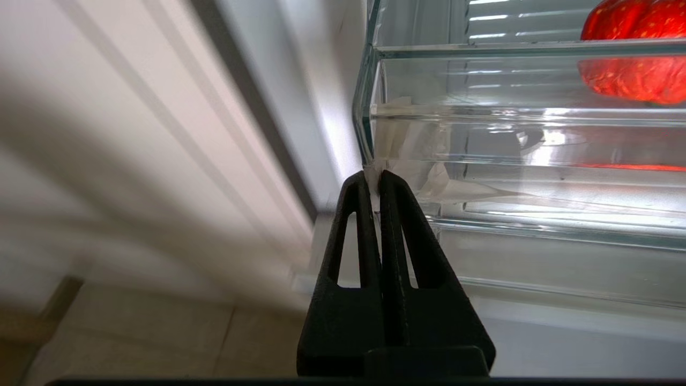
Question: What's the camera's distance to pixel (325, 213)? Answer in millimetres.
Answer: approximately 317 millimetres

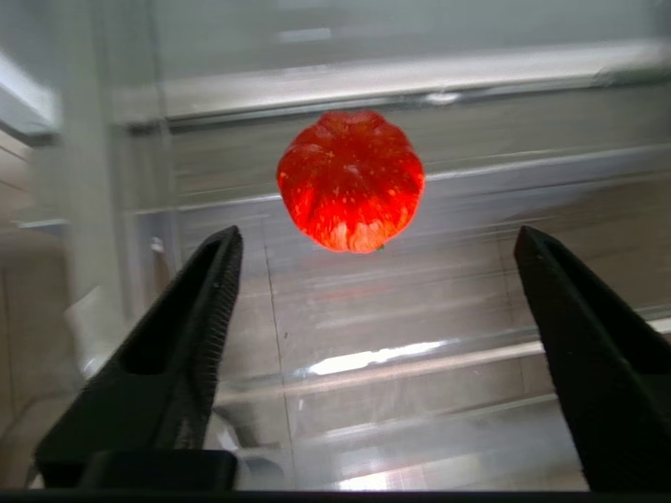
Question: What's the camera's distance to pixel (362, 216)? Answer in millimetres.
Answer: approximately 226 millimetres

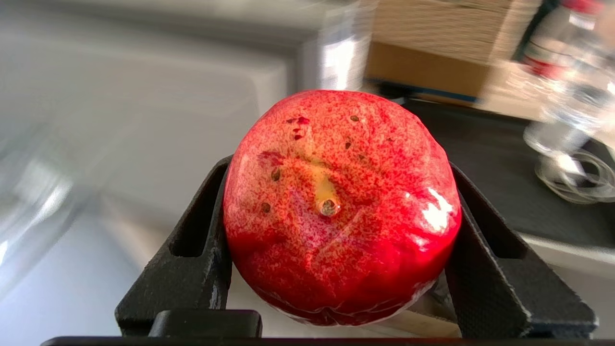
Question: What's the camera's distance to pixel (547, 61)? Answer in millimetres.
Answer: approximately 914 millimetres

